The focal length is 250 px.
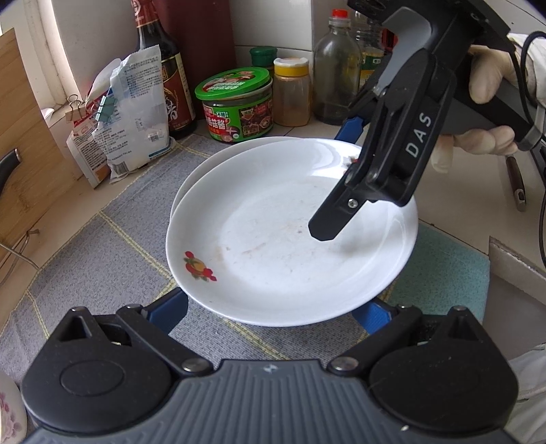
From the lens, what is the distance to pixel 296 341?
17.5 cm

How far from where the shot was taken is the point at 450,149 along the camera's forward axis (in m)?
0.147

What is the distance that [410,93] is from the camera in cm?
8.7

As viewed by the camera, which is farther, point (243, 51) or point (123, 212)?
point (243, 51)

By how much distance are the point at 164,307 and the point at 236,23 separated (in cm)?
44.0

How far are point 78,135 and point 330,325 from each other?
1.251 feet

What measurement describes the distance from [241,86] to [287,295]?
25.0cm

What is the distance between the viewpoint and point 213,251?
17.7cm

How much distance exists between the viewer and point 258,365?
5.8 centimetres

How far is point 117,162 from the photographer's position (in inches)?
11.50

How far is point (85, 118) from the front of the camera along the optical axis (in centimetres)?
26.8

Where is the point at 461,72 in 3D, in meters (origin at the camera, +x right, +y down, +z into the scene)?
(0.118, -0.097, 0.101)

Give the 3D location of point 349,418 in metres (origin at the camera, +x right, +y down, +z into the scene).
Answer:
(0.016, 0.039, 0.039)

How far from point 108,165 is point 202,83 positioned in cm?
18.1

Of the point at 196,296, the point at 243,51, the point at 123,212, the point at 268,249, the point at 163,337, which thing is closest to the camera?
the point at 163,337

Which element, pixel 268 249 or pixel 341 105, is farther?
pixel 341 105

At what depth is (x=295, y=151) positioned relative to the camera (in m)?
0.213
